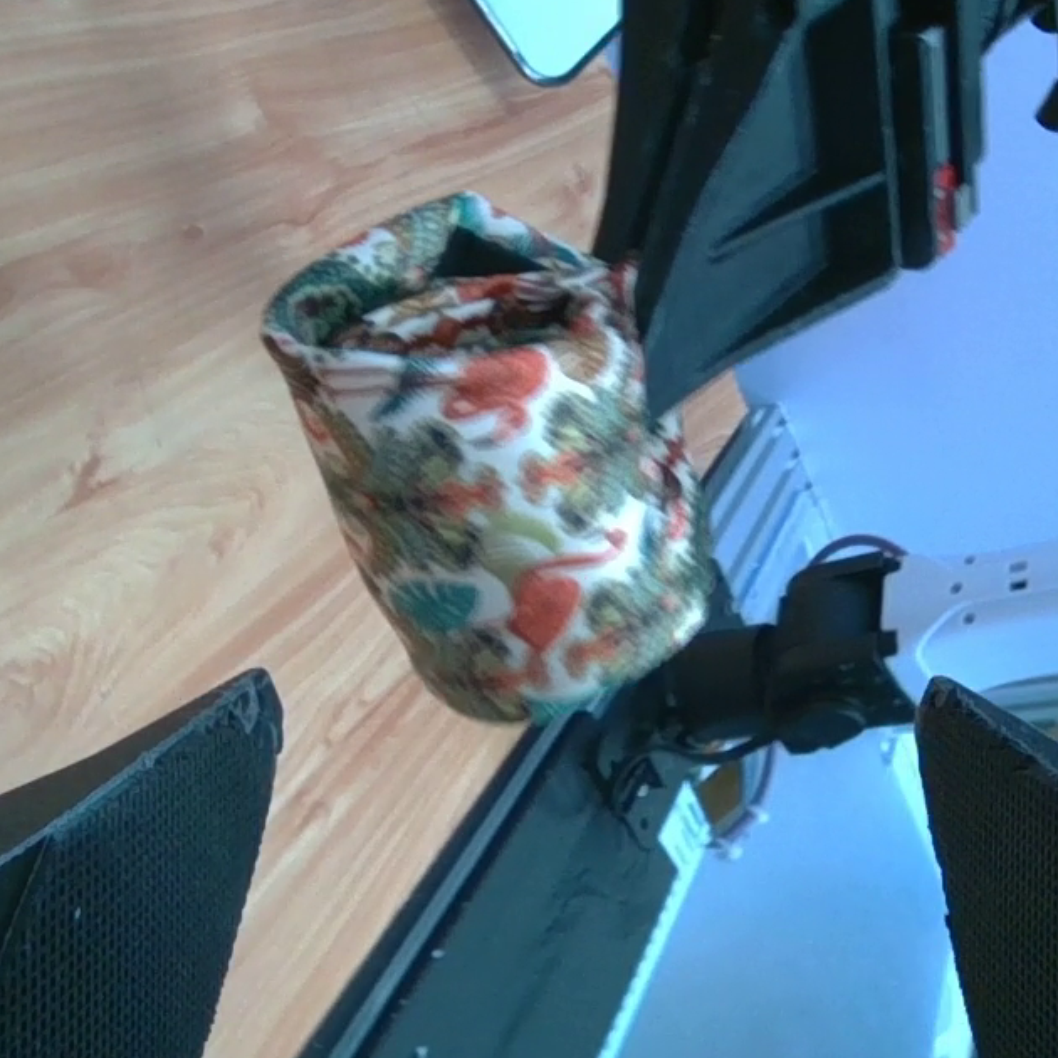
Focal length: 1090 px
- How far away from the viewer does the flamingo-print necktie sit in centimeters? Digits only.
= 16.4
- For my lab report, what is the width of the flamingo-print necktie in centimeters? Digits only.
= 5.5
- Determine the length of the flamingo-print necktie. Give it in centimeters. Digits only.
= 9.5
